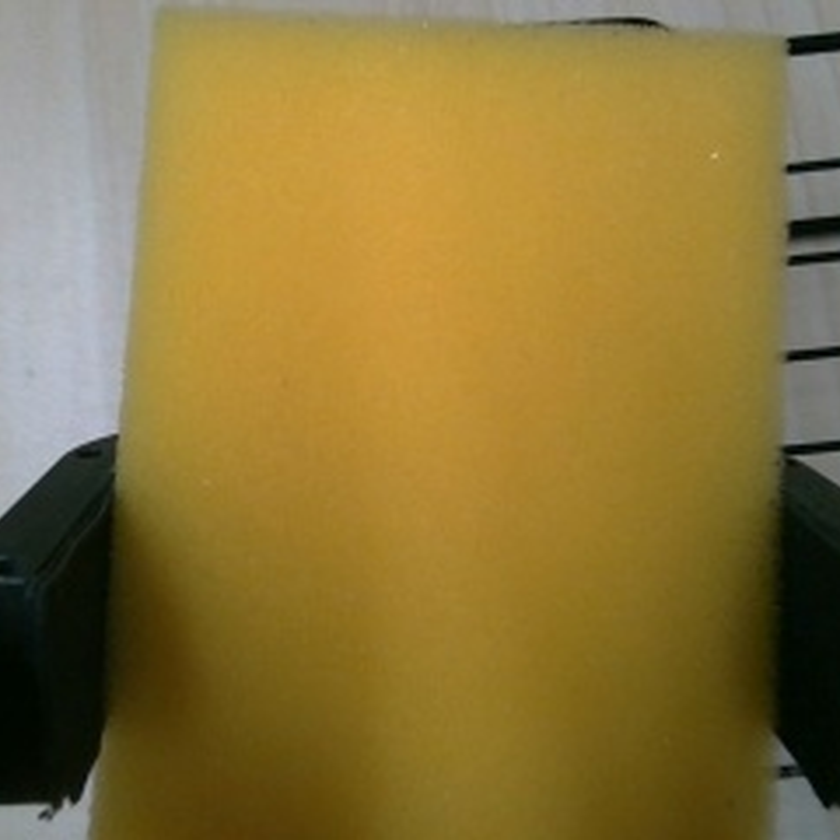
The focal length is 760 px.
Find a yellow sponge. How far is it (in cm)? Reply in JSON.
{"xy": [453, 418], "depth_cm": 7.5}
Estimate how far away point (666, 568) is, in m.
0.075
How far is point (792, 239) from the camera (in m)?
0.178
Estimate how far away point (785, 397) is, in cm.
17.2
